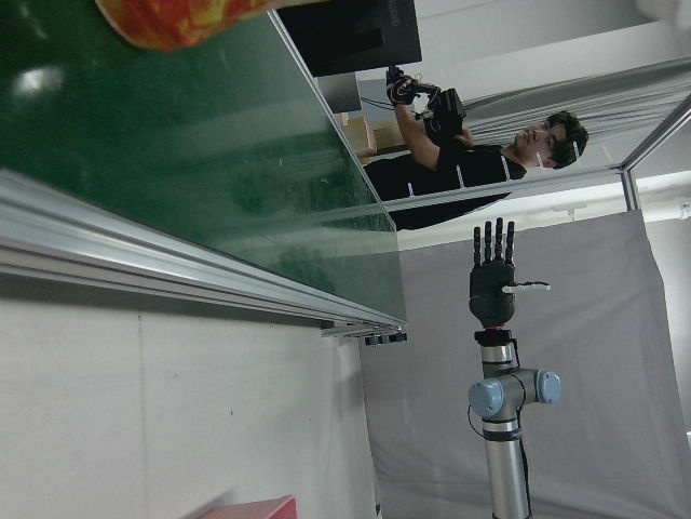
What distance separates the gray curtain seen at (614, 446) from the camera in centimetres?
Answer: Approximately 145.5 centimeters
